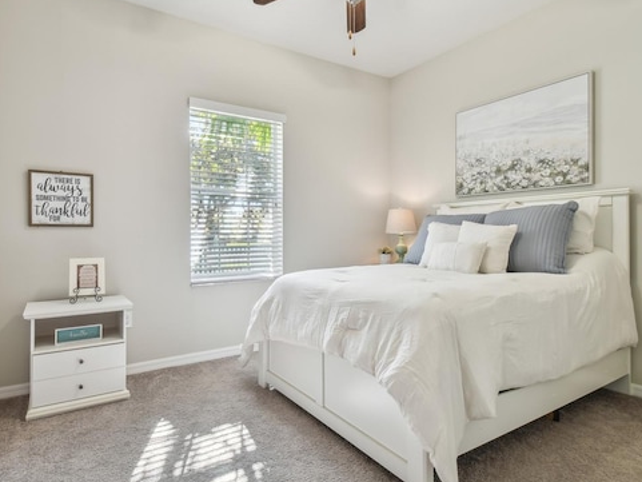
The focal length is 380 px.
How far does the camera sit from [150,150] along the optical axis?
2.68 metres

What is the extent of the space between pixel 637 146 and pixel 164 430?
325 cm

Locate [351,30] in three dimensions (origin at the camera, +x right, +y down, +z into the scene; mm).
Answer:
(166, -1196, 2131)

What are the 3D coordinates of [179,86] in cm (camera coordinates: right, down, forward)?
(-110, -120, 280)

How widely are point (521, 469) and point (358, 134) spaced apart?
3.07 metres

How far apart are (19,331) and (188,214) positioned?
1.33 metres

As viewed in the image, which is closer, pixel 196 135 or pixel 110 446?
pixel 110 446

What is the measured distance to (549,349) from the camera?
1.90 meters

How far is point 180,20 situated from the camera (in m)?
2.81

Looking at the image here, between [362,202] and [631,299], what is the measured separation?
2.21 m

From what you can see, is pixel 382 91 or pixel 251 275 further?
pixel 382 91

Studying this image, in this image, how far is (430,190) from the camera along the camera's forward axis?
3.82 metres

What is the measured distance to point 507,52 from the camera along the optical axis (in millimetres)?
3169

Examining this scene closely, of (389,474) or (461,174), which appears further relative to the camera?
(461,174)

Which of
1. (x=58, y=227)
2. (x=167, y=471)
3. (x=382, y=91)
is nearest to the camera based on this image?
(x=167, y=471)

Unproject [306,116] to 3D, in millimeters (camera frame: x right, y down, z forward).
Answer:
(-151, -1175, 3536)

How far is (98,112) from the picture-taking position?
246 centimetres

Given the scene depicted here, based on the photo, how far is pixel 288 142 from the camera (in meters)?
3.41

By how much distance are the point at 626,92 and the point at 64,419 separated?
3.90 m

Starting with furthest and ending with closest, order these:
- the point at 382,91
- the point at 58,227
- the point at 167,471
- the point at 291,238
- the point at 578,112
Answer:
the point at 382,91 → the point at 291,238 → the point at 578,112 → the point at 58,227 → the point at 167,471

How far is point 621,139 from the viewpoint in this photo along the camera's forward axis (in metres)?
2.62

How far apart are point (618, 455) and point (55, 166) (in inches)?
135

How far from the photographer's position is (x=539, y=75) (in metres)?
2.99
